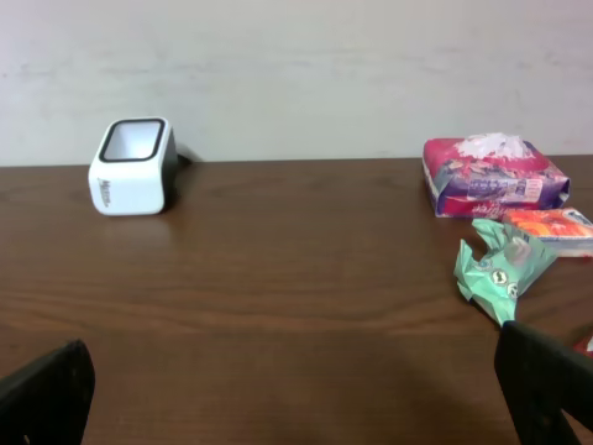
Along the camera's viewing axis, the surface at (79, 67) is 54.1 centimetres out.
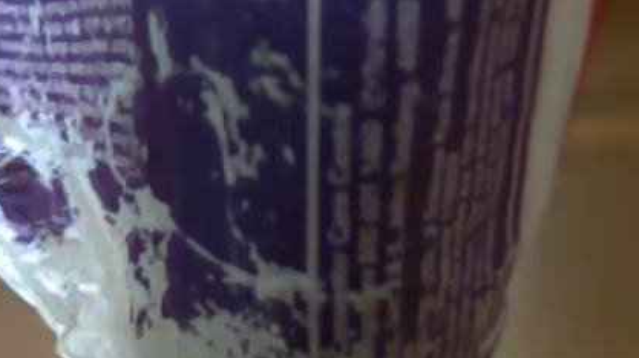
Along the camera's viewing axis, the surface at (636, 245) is 16.8 centimetres out.
